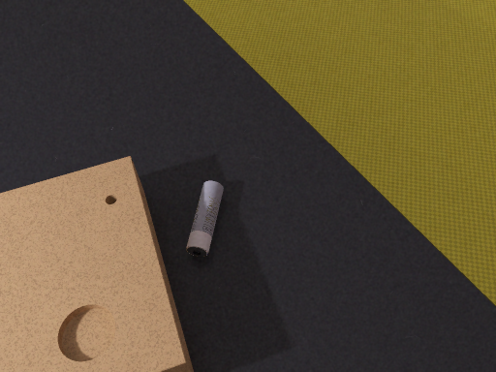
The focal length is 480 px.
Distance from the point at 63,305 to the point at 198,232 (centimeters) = 11.4
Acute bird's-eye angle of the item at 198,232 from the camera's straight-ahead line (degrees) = 12
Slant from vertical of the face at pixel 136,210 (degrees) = 90
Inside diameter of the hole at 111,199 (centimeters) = 0.9
